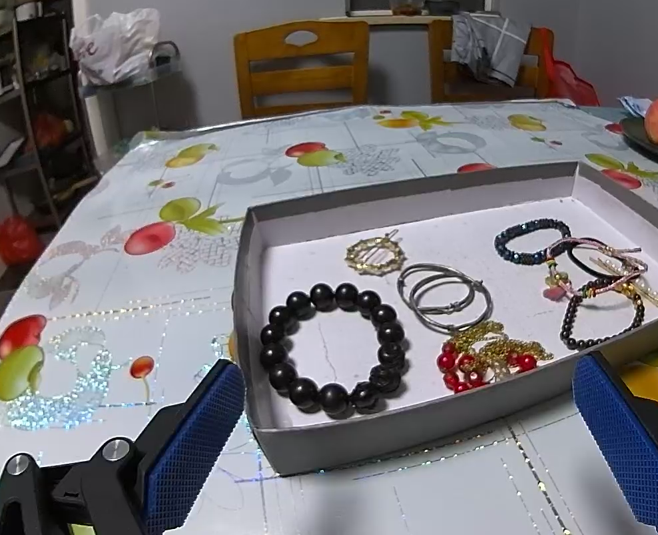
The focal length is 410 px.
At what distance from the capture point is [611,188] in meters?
0.280

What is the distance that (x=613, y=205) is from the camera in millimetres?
281

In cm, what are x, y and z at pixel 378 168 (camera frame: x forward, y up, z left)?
(42.8, 10.5, -5.2)

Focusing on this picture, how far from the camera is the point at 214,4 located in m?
1.098

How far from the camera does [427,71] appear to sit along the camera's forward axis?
50.13 inches

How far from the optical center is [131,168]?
20.18 inches

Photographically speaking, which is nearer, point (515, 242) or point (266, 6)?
point (515, 242)

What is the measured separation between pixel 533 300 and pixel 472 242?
2.92 inches

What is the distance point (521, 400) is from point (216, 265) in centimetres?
22.9

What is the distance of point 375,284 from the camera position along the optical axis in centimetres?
26.3

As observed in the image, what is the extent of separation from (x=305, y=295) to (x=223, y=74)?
1.244 m

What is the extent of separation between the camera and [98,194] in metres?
0.452

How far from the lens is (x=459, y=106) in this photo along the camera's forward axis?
0.622 m

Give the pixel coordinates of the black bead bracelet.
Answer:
[334,350]

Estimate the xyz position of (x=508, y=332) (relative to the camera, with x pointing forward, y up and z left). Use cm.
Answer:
(21.3, -3.8, -9.9)

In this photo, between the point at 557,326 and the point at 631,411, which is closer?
the point at 631,411

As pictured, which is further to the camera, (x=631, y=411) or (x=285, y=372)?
(x=285, y=372)

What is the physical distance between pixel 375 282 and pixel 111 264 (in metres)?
0.228
